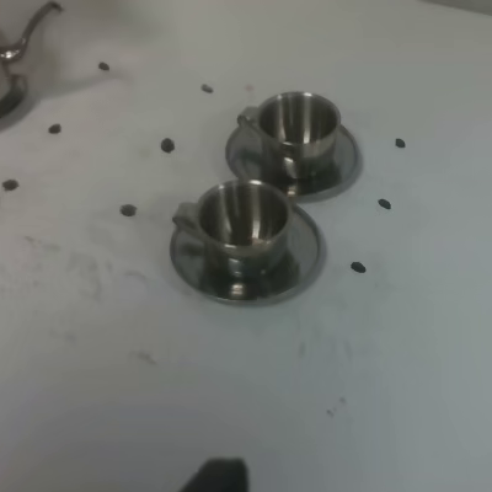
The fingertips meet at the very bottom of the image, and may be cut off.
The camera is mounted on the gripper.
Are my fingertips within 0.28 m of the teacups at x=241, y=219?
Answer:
nope
